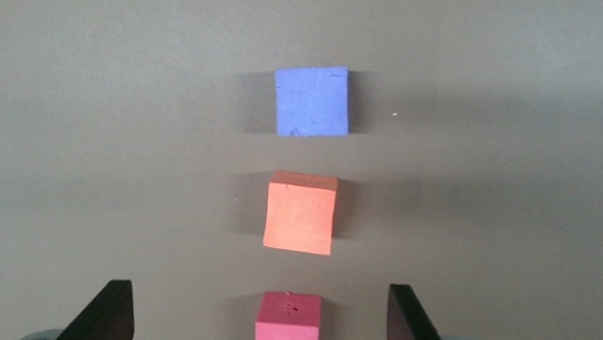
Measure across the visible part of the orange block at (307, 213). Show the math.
True size ≈ 6.1 cm
Edge pixels: (266, 209), (334, 216)
Size in pixels = sqrt((334 - 266)^2 + (216 - 209)^2) = 68 px
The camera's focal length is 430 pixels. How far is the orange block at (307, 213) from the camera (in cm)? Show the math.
Depth = focal length * true size / size in pixels = 430 * 6.1 / 68 = 38.6 cm
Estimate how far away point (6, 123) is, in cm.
46.4
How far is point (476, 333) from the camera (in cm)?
45.0
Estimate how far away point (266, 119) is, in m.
0.438
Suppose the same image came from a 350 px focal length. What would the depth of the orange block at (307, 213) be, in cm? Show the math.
Depth = focal length * true size / size in pixels = 350 * 6.1 / 68 = 31.4 cm
